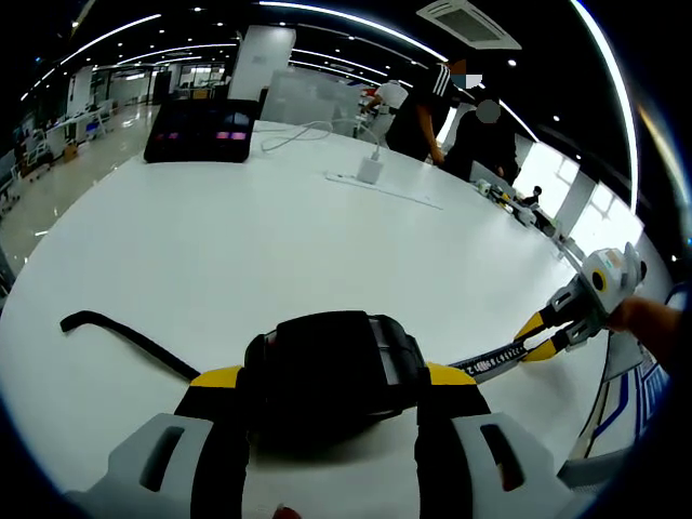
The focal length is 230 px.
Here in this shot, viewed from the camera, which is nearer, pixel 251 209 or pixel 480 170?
pixel 251 209

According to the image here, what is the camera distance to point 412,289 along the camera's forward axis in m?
0.25

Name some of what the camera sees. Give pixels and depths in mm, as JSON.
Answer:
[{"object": "table", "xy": [324, 238], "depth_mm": 269}, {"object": "black tape measure case", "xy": [330, 369], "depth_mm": 72}]

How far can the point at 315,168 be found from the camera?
17.93 inches

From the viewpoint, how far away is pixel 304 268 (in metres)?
0.22

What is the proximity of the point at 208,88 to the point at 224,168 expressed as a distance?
511.4 cm

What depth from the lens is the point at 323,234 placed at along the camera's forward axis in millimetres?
276

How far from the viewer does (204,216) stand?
235 millimetres

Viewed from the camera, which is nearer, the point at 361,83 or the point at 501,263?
the point at 501,263

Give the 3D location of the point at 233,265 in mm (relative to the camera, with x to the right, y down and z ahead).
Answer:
(-98, 3, 195)

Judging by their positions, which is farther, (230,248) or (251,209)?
(251,209)

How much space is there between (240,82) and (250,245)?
4414 mm

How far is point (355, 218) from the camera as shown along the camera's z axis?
1.081 ft

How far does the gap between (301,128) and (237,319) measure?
0.90m

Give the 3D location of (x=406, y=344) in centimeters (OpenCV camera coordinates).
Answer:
(2.7, 3.3, 8.4)

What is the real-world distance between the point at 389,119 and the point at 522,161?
4.37 metres

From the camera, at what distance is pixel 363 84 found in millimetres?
4385

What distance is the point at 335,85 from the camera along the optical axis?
856mm
